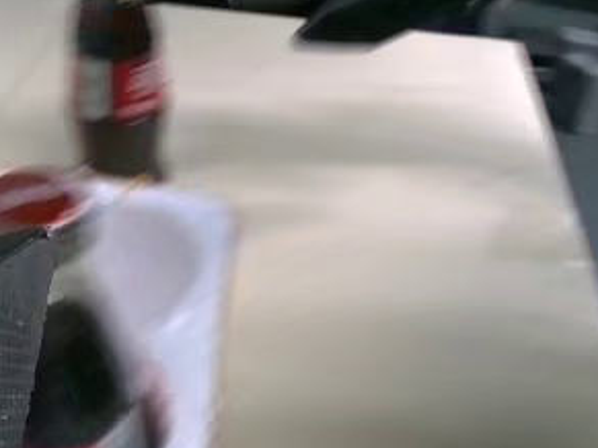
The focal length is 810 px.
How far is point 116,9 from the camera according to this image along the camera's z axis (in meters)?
0.403

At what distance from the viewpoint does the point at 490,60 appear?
71.3cm

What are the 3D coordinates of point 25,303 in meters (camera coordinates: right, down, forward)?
(-0.031, 0.009, 0.090)

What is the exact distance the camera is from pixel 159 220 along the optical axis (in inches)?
12.63

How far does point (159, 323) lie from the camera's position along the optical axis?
0.279m

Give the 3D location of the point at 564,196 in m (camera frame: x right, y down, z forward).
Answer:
(0.174, -0.019, 0.546)

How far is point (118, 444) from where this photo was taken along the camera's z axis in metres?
0.231

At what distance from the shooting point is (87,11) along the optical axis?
40.6 centimetres

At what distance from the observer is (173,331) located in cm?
27.5

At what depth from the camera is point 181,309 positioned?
283mm

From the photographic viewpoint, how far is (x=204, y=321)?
27.9 centimetres

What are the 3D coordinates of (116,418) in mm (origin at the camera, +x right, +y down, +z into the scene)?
(-52, 55, 230)
